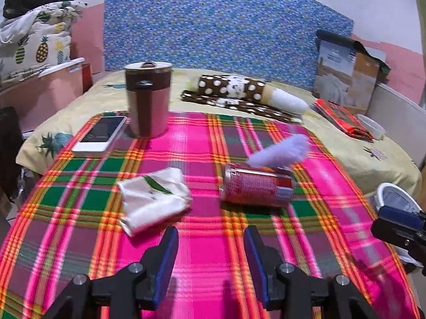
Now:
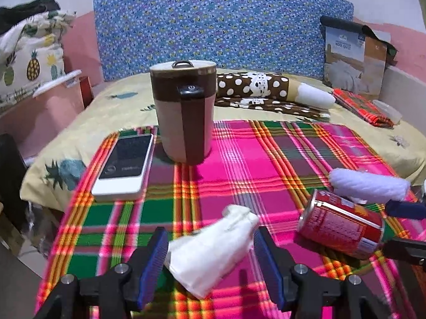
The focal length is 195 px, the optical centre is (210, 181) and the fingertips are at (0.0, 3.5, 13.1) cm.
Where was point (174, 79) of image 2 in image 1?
[137, 75]
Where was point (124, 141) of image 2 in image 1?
[104, 119]
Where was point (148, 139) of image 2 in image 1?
[121, 119]
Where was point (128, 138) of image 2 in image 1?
[108, 117]
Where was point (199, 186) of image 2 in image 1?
[146, 152]
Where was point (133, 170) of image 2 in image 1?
[104, 138]
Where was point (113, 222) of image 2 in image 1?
[81, 169]
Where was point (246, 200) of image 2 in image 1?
[177, 165]
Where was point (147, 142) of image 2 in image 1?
[120, 121]
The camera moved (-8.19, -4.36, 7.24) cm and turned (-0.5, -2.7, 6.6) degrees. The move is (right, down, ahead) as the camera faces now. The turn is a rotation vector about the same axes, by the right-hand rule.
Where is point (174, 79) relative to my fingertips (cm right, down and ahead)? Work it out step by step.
In image 1: (137, 75)
Lens distortion: too large to triangulate
Depth ≈ 19.3 cm
Right of the camera ≈ -4.0 cm
Down from the camera ≈ -11.3 cm
From the fingertips = (right, down, depth) - fingertips = (-4.0, -11.3, 19.3) - (0.0, 3.5, 13.1) = (-4.0, -14.8, 6.2) cm
Between the fingers? no
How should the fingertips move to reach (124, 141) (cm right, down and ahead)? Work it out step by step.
In image 1: (104, 119)
Lens distortion: too large to triangulate
Depth ≈ 30.0 cm
Right of the camera ≈ -14.4 cm
Down from the camera ≈ -6.6 cm
From the fingertips = (right, down, depth) - fingertips = (-14.4, -6.6, 30.0) - (0.0, 3.5, 13.1) = (-14.4, -10.1, 16.9) cm
Between the fingers? no
